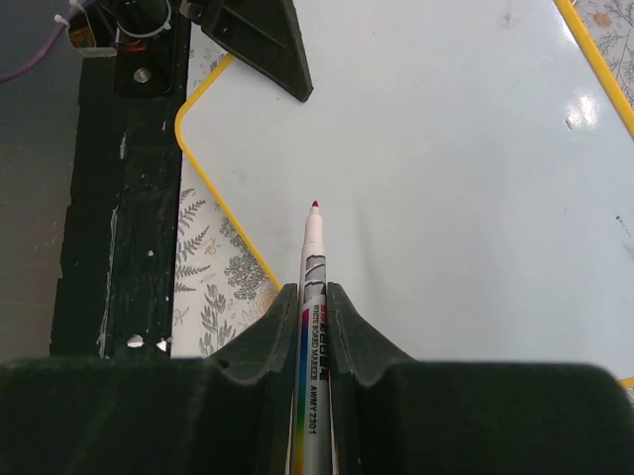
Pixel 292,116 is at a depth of 0.287 m.
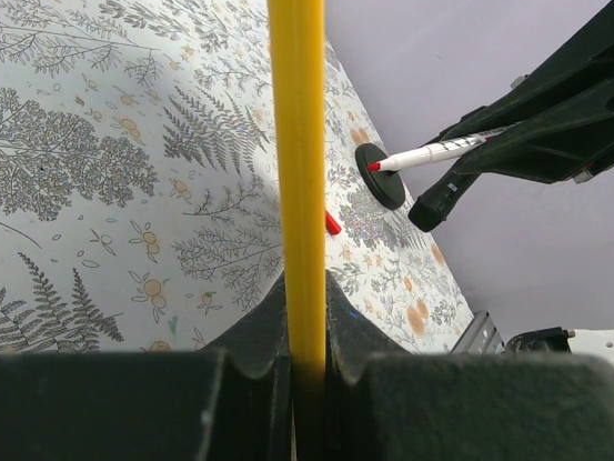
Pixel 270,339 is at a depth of 0.087 m.
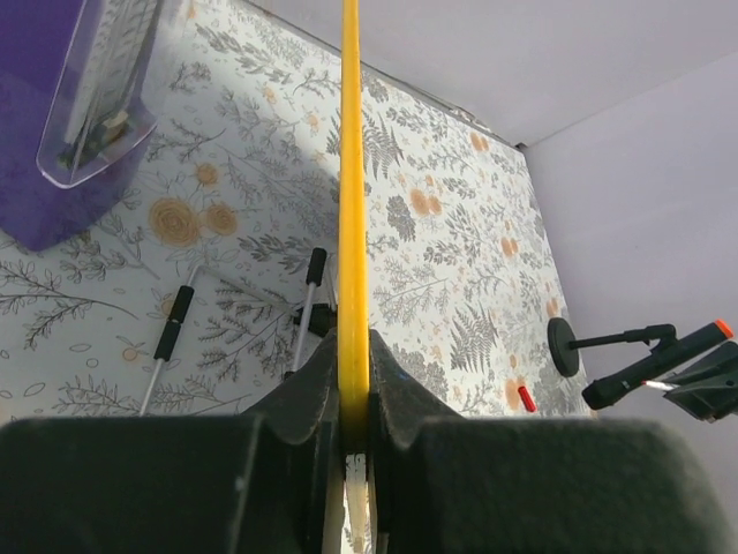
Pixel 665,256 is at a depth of 0.895 m.
